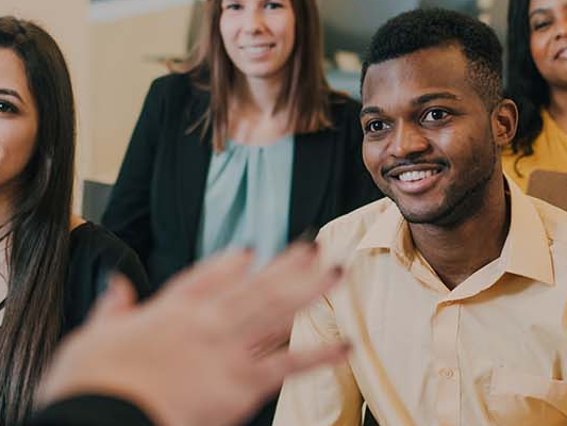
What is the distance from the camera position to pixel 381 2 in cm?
757

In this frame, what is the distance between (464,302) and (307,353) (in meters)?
1.31

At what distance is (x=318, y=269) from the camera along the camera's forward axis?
103 cm

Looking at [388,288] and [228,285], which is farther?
[388,288]

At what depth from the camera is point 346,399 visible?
2.43 m

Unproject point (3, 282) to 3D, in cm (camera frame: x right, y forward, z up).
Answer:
(-41, 255, -10)

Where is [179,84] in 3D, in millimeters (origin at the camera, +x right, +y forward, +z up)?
(-218, 3657, 270)

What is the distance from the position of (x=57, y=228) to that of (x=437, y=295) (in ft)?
1.89

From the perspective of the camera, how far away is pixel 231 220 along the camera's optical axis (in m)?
3.51

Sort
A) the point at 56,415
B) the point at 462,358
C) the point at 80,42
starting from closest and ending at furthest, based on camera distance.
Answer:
the point at 56,415 → the point at 462,358 → the point at 80,42

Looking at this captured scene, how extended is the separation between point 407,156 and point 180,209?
46.2 inches

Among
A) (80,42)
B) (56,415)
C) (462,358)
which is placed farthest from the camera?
(80,42)

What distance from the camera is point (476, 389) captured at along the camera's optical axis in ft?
7.62

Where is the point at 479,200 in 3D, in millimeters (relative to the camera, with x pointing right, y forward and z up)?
(273, 2383, 17)

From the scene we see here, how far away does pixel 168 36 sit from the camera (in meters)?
7.97

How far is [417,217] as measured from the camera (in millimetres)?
2372

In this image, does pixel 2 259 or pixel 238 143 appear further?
pixel 238 143

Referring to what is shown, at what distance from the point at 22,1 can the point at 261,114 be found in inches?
70.2

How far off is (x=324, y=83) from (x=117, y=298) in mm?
2688

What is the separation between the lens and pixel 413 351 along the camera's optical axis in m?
2.36

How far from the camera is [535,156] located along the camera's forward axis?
3366 mm

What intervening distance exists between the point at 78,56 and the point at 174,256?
2171 millimetres
